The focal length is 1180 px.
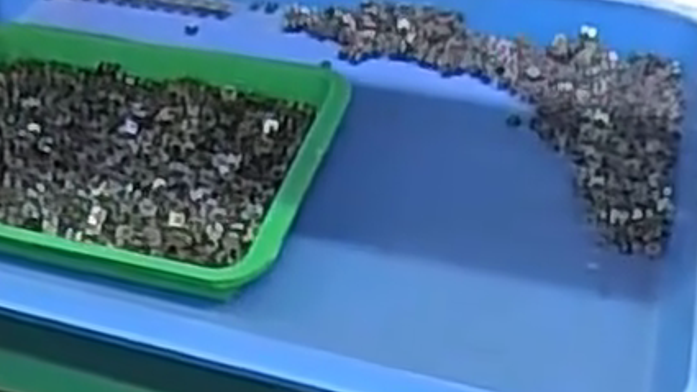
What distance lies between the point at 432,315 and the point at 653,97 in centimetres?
20.7

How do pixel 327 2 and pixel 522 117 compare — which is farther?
pixel 327 2

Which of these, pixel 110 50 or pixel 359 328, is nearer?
pixel 359 328

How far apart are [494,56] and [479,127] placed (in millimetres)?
70

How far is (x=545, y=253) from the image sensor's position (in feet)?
1.799

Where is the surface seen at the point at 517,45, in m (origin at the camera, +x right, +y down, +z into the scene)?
(0.096, -0.086, 0.678)

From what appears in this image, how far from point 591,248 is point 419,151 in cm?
10.3

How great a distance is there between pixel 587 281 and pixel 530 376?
6.1cm

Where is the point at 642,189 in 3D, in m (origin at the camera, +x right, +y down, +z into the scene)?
(0.142, -0.003, 0.581)

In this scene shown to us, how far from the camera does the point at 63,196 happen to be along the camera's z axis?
548 millimetres

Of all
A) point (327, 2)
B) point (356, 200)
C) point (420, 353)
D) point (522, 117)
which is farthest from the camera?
point (327, 2)

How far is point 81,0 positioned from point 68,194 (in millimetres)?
217

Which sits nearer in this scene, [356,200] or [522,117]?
[356,200]

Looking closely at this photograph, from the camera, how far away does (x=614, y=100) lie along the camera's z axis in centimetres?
64.2

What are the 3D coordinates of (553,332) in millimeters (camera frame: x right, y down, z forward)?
(88, 59, 516)

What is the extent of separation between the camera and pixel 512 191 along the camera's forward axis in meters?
0.578

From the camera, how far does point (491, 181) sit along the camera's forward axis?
585 mm

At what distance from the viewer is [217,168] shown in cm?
55.9

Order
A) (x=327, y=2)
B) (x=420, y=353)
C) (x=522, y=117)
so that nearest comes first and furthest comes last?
(x=420, y=353) → (x=522, y=117) → (x=327, y=2)

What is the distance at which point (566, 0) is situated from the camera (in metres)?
0.687

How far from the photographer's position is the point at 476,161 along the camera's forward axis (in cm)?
59.5

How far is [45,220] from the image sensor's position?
532 millimetres

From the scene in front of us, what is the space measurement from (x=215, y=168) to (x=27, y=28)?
176 mm
